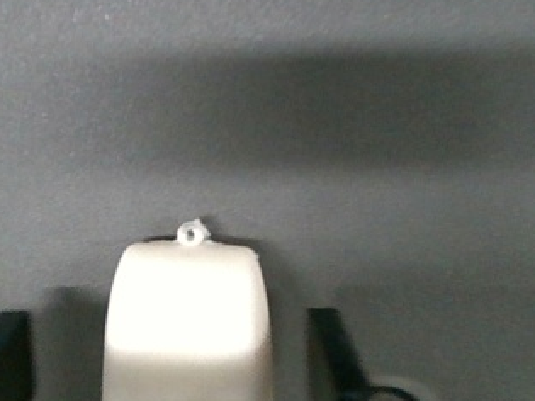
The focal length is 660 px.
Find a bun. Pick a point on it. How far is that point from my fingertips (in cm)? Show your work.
Where the fingertips would meet: at (171, 366), depth ≈ 16.4 cm
Bun: at (189, 366), depth ≈ 13.4 cm
Forward = object depth - fingertip depth = 13.4 - 16.4 = -3.0 cm
Right of the fingertips ≈ 0.6 cm
Down from the fingertips ≈ -1.1 cm
Straight-line distance = √(forward² + right² + down²) = √((-3.0)² + 0.6² + (-1.1)²) = 3.3 cm
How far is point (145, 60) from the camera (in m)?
0.157
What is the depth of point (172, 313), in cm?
13.9
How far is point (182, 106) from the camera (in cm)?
15.9
